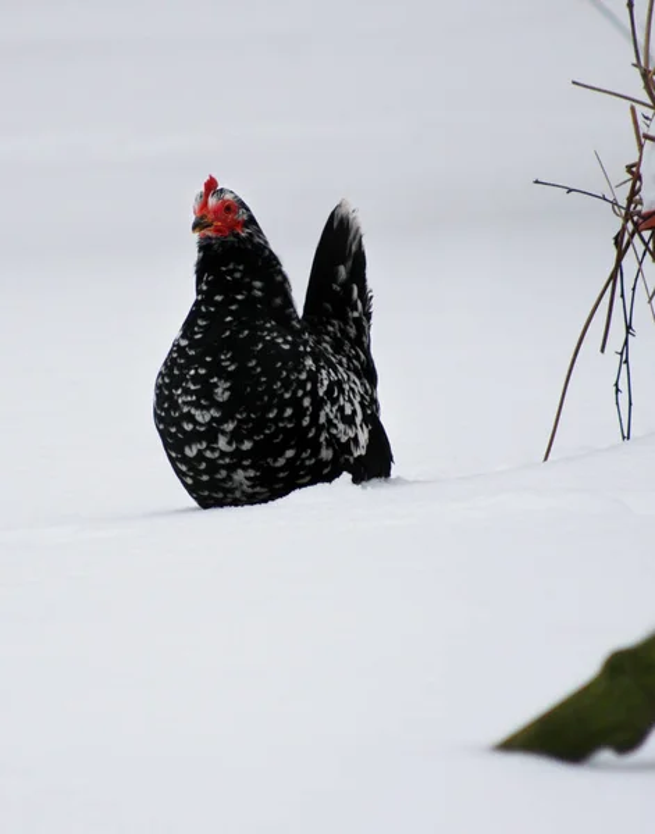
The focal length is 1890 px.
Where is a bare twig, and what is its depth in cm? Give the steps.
Pixel: (573, 363)
Opposite edges: (544, 462), (612, 270)
Apparent span = sqrt((612 - 544)^2 + (462 - 270)^2) = 204 px
True span ≈ 18.0 cm
Depth = focal length * true span / apparent span = 1890 * 18.0 / 204 = 166.8 cm
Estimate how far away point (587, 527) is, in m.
1.64
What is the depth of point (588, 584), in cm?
153.8
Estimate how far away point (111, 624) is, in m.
1.53
